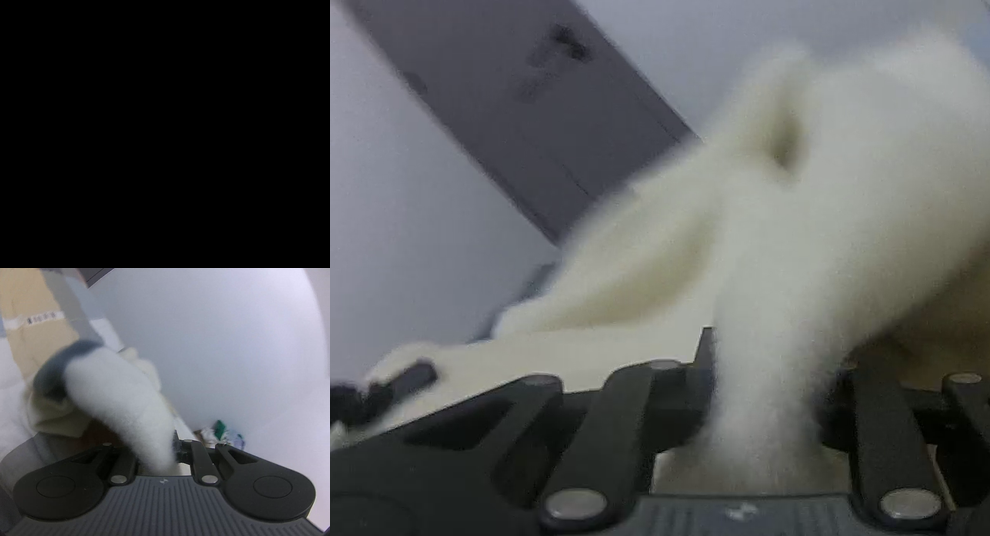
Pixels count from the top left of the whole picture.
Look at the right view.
- Can you tell how far the grey door at 482,59 is from the camera? (in cm)
- 173.9 cm
- Can you tell how far the spot at 988,424 is from the camera? (in cm)
- 7.0 cm
- Can you tell how far the spot at 588,22 is from the camera? (in cm)
- 144.1 cm
- Can you tell how far the spot at 447,24 is from the camera? (in cm)
- 169.2 cm
- Can you tell how far the spot at 889,405 is from the camera? (in cm)
- 8.3 cm
- Can you tell how far the spot at 415,498 is from the camera? (in cm)
- 5.9 cm
